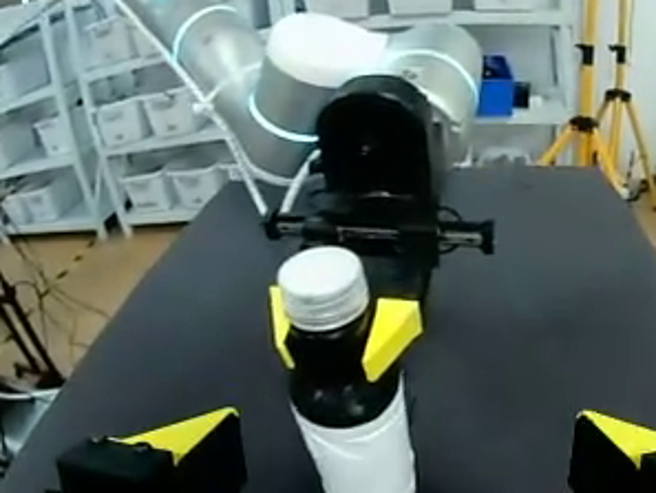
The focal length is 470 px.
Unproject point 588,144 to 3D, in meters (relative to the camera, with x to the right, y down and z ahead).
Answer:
(1.013, -0.415, 1.601)

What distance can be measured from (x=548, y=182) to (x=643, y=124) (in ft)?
6.296

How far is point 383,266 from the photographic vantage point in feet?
0.867

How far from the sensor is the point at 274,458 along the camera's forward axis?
34.5 centimetres

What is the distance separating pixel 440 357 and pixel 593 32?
1.547 metres

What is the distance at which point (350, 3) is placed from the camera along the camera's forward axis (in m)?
1.657

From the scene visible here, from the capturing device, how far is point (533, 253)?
52.1 cm

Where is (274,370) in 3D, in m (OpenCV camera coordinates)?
(-0.053, 0.117, 0.434)

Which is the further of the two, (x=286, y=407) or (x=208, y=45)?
(x=208, y=45)

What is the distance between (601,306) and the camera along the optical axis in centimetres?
41.7

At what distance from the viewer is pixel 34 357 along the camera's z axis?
1.588 meters

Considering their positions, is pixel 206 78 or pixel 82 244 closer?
pixel 206 78

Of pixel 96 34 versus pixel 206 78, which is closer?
pixel 206 78

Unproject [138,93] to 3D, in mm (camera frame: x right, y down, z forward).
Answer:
(-1050, -809, 2281)

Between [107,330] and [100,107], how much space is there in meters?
2.058

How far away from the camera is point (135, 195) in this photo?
237.6cm

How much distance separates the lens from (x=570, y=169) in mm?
704

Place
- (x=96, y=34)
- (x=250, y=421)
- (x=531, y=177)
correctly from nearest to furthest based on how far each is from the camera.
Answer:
1. (x=250, y=421)
2. (x=531, y=177)
3. (x=96, y=34)

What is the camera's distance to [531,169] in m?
0.723

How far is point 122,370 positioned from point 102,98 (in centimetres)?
231.2

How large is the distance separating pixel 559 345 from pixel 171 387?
0.380m

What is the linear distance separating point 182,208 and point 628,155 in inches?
91.40

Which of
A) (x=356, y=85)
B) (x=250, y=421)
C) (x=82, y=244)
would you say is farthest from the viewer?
(x=82, y=244)
